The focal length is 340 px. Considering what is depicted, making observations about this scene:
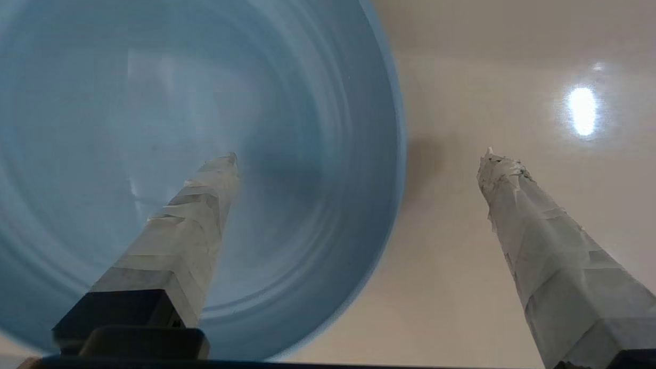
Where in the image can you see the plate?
(150, 96)

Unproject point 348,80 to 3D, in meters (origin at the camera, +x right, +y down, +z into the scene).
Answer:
(0.008, -0.042, 0.138)

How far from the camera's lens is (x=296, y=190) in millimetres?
159

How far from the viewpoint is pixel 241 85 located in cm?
14.8

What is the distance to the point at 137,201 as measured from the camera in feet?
0.556

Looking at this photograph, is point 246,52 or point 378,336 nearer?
point 246,52

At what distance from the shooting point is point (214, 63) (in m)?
0.146

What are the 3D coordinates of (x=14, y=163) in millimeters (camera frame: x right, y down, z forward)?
(-142, -10, 157)

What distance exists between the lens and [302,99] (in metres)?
0.146

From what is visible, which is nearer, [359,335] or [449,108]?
[449,108]

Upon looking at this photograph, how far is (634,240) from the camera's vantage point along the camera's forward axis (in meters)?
0.152

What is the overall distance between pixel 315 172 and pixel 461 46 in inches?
3.10

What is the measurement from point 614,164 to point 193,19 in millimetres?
186

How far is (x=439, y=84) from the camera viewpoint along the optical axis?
136 millimetres

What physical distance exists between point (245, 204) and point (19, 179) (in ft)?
0.339

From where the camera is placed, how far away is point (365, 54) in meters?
0.132

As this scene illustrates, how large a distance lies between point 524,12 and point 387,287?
0.422ft
